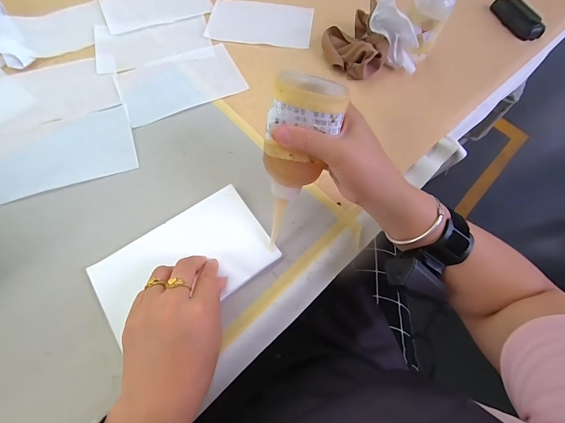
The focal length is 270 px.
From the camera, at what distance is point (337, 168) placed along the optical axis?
0.23 metres

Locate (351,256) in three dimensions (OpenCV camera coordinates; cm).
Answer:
(8.4, 5.4, 32.2)

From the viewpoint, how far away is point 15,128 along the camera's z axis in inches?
14.43

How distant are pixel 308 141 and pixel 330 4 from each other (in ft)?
1.35

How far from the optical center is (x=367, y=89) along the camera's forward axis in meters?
0.41

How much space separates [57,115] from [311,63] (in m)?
0.38

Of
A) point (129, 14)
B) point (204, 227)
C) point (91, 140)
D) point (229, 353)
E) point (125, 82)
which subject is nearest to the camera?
point (229, 353)

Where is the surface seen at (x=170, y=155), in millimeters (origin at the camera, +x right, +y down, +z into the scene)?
(-150, -76, 361)

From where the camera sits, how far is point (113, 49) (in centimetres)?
42.4

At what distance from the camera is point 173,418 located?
203mm

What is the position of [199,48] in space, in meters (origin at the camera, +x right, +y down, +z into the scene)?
(-0.136, -0.271, 0.435)

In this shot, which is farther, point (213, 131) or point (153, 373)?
point (213, 131)

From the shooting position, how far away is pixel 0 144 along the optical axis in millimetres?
357

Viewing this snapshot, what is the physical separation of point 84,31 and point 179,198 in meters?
0.35

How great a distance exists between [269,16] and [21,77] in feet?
1.31

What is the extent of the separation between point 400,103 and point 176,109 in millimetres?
335

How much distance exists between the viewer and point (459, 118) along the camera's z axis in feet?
1.30

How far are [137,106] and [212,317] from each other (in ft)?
1.06

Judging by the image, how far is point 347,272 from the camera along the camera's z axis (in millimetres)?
519

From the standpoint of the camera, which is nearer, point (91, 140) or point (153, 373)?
point (153, 373)

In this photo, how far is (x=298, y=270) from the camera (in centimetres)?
31.0

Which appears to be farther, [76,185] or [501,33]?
[501,33]

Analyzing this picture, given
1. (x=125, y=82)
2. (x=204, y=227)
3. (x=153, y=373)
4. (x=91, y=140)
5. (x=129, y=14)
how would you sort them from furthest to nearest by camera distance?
(x=129, y=14) > (x=125, y=82) > (x=91, y=140) > (x=204, y=227) > (x=153, y=373)
